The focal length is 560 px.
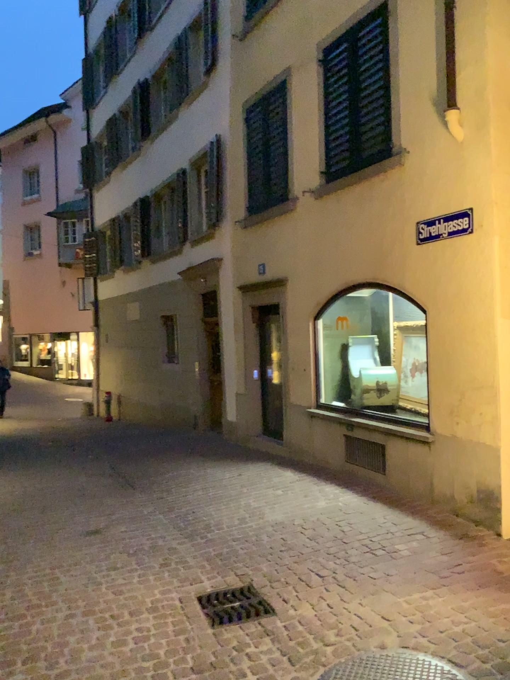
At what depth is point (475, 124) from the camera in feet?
14.8

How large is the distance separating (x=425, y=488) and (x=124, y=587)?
8.77ft

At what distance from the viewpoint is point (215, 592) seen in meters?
3.57

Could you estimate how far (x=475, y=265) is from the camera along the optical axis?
4586mm

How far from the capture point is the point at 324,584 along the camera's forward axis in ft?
11.7

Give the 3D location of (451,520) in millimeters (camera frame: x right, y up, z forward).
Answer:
(1629, -1550, 4637)

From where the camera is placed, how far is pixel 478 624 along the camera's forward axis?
296 centimetres

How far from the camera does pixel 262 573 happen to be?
150 inches

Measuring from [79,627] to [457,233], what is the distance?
392 cm

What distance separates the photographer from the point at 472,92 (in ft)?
14.8

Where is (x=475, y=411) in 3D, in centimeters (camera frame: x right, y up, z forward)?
(181, -65, 459)

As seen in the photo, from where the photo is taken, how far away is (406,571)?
3.69 m

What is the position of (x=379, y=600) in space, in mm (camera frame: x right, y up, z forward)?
(736, -1565, 3287)

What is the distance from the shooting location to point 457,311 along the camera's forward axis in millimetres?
4695
